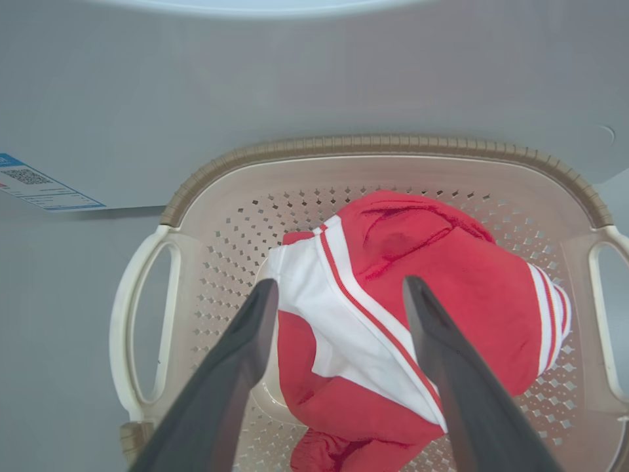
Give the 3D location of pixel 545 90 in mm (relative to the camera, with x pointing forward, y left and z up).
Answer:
(177, -135, 85)

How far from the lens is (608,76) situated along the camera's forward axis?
16.0 cm

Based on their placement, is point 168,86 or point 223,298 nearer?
point 168,86

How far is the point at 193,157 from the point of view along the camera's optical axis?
0.23m

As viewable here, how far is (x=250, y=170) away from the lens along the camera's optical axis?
0.709 ft

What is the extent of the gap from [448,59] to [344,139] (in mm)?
70

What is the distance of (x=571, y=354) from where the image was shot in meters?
0.19

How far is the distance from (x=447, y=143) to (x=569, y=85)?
0.07 m

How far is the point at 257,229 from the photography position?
0.26m

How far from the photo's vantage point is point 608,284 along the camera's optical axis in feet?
1.01

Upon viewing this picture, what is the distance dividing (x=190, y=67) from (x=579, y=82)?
207mm

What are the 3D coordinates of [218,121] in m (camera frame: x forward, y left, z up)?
(0.193, 0.055, 0.067)

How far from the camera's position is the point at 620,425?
14.7 cm

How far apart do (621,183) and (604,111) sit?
0.23 meters

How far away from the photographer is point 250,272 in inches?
10.52

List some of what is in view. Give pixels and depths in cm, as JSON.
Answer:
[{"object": "loop handle", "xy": [122, 328], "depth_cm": 15.8}]

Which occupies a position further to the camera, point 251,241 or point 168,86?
point 251,241
